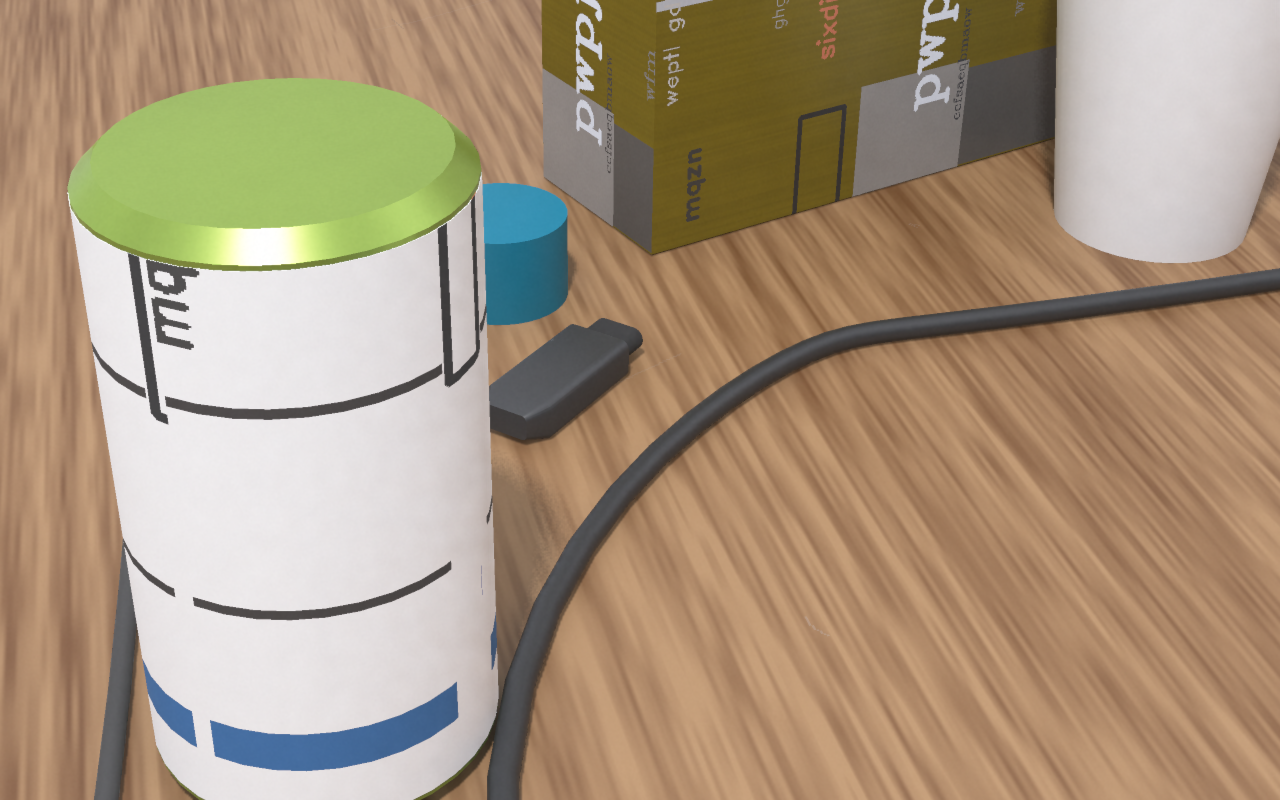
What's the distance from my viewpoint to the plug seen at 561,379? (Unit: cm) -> 45.8 cm
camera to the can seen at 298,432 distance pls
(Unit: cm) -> 29.5 cm
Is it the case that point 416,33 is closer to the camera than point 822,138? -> No
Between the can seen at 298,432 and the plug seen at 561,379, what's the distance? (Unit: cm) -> 16.7 cm
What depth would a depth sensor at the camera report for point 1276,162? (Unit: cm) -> 59.7 cm
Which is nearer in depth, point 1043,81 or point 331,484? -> Point 331,484
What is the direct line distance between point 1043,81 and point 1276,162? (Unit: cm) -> 7.9 cm
